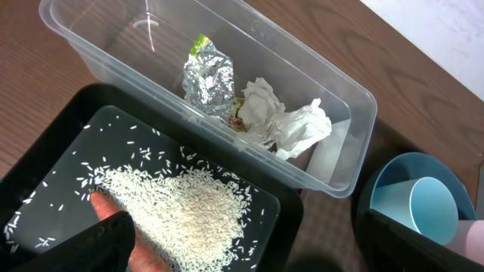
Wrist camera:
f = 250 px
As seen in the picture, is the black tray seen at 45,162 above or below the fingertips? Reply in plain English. In the picture, the black tray seen at 45,162 is above the fingertips.
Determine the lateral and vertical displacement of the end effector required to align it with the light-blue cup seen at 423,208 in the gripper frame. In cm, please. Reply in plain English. The in-plane displacement from the gripper axis to the light-blue cup seen at 423,208 amounts to 23.3 cm to the right and 15.0 cm down.
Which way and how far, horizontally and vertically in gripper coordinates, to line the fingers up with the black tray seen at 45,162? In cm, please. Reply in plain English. In gripper coordinates, pointing the fingers straight at the black tray seen at 45,162 calls for a shift of 19.3 cm to the left and 5.5 cm down.
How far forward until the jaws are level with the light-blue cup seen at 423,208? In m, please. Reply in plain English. Projected onto the approach axis, the distance from the fingertips to the light-blue cup seen at 423,208 comes to 0.171 m.
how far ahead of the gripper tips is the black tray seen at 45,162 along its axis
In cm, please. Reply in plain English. The forward offset of the black tray seen at 45,162 from the gripper's fingertips along the gripper's pointing direction is 13.1 cm.
